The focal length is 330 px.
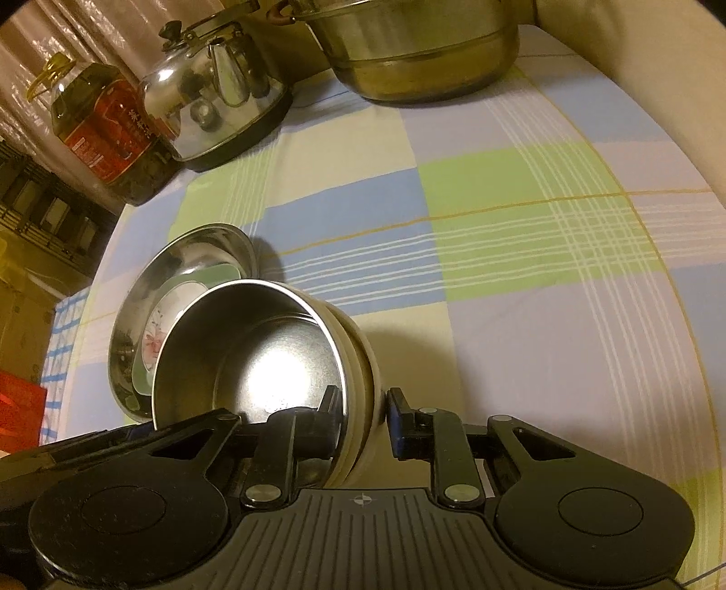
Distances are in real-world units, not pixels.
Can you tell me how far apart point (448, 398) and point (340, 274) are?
13.3 centimetres

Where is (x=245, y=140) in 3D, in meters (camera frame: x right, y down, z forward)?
(-0.169, -0.255, 0.431)

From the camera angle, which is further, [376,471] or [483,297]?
[483,297]

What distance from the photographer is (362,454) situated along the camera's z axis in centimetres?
12.4

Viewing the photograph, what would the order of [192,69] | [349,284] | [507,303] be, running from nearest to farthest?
[507,303], [349,284], [192,69]

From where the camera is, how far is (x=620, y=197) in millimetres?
210

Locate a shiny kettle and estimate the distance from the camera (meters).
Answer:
[213,105], 0.375 meters

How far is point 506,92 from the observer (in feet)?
1.024

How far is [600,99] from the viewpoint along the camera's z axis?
0.261m

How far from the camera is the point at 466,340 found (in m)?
0.214

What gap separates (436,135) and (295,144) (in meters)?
0.190

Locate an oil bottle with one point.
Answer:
(105,135)

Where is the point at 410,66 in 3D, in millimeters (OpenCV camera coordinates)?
(53, -266, 290)

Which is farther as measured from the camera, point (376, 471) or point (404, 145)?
point (404, 145)

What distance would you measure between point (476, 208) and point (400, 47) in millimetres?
199

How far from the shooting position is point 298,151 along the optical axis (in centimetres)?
38.9

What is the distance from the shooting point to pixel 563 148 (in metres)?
0.251

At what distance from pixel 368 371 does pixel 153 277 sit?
0.333m

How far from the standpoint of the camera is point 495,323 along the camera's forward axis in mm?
211
